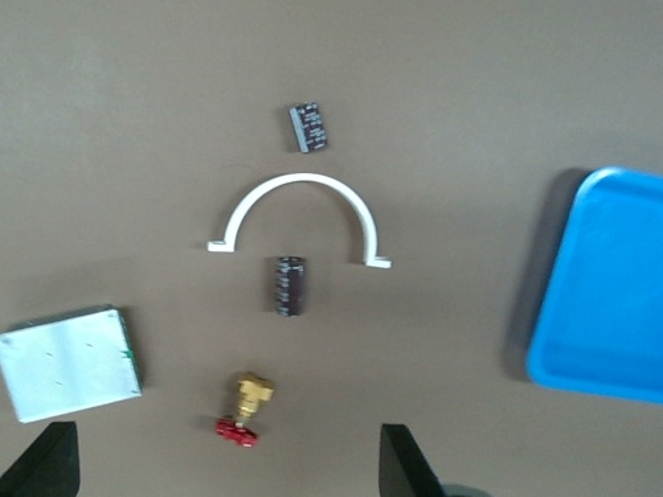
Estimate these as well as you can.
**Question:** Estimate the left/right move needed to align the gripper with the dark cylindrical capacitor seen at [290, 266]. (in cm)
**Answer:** 4 centimetres to the right.

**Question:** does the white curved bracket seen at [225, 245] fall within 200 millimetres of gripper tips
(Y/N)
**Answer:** N.

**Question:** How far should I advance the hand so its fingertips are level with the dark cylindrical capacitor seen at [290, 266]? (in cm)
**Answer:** Roughly 39 centimetres.

